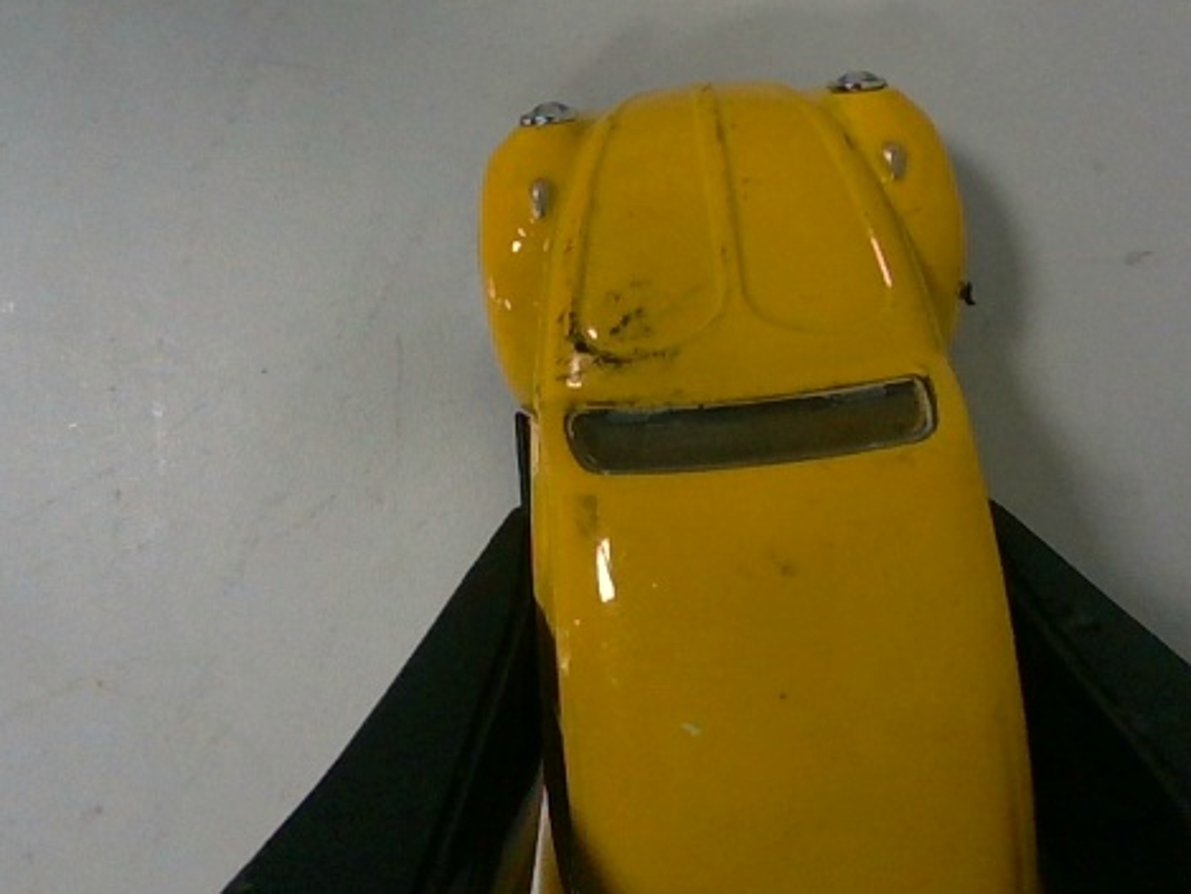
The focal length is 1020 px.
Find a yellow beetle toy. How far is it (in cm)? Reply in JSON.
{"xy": [742, 445], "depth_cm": 8.2}
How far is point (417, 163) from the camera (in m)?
0.119
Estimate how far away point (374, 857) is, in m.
0.060
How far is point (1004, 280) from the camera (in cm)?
11.5
